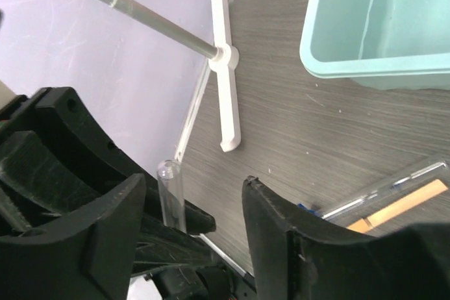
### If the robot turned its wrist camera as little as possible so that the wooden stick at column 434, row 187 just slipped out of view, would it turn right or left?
left

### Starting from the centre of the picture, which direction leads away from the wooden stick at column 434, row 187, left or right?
left

